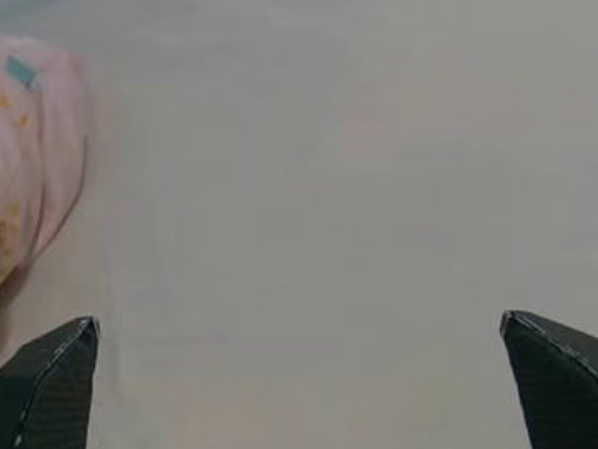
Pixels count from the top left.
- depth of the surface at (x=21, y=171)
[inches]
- 17.6 inches
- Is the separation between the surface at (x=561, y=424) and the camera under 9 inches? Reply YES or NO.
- YES
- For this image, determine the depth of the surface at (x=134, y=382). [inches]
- 13.0 inches
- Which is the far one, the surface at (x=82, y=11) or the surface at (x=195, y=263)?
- the surface at (x=82, y=11)
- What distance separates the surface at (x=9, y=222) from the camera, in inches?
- 16.6 inches
